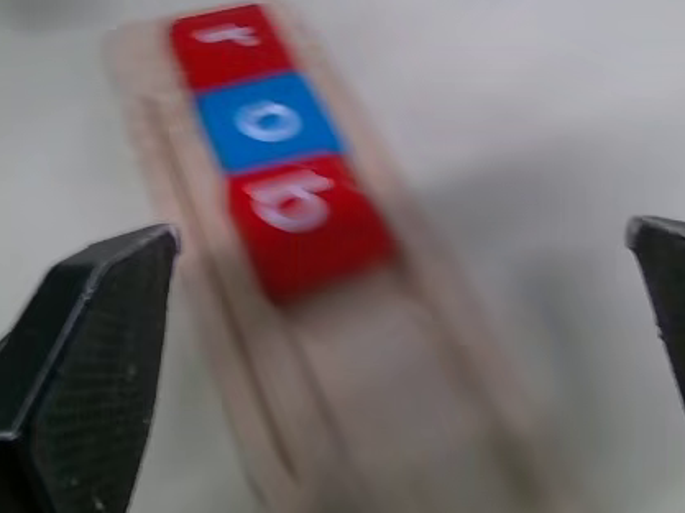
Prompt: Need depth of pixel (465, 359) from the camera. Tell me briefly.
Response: Maybe 14.3 centimetres.

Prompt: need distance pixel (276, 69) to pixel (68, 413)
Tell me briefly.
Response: Roughly 13.3 centimetres in a straight line.

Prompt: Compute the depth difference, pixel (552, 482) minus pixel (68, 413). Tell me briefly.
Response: Around 6.5 centimetres deeper.

